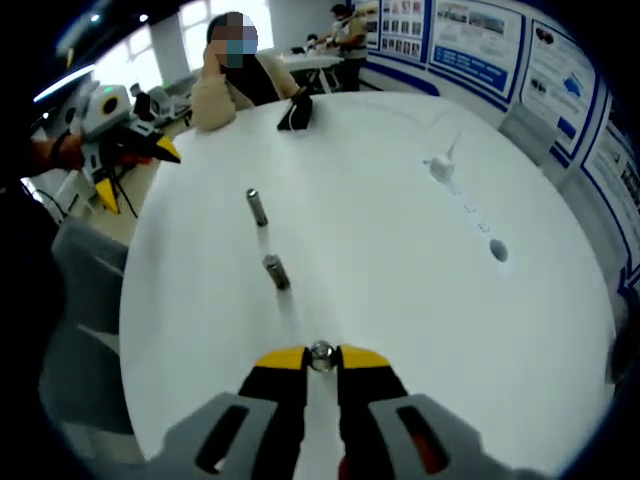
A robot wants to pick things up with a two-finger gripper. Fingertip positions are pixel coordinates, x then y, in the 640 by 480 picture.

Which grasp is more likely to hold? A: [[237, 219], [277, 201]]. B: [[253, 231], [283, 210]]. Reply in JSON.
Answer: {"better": "A", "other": "misses"}

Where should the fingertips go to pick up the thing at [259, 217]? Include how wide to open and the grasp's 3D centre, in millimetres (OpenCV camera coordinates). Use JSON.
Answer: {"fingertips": [[244, 215], [270, 204]], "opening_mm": 37, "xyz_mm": [-83, -48, 252]}

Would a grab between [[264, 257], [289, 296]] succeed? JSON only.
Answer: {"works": true}

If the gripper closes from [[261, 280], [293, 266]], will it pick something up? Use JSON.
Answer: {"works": true}

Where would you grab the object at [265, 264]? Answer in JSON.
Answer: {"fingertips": [[251, 271], [306, 277]]}

